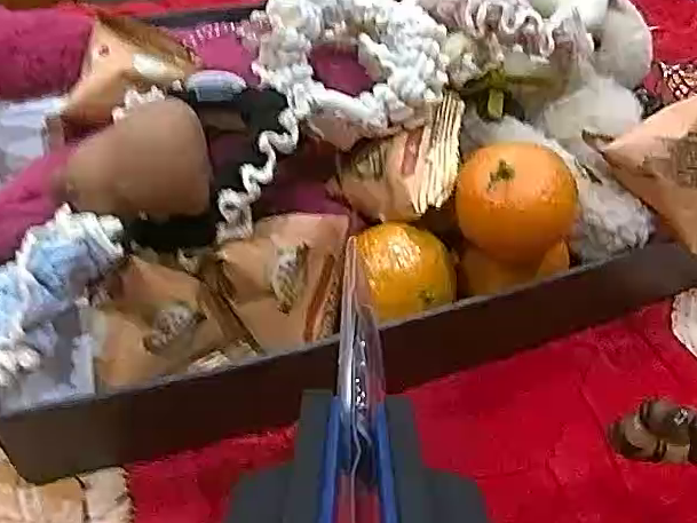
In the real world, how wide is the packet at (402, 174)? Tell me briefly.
Maybe 44 millimeters.
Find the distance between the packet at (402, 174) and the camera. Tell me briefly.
It's about 229 millimeters away.
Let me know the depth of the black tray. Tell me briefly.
Somewhere near 188 millimeters.
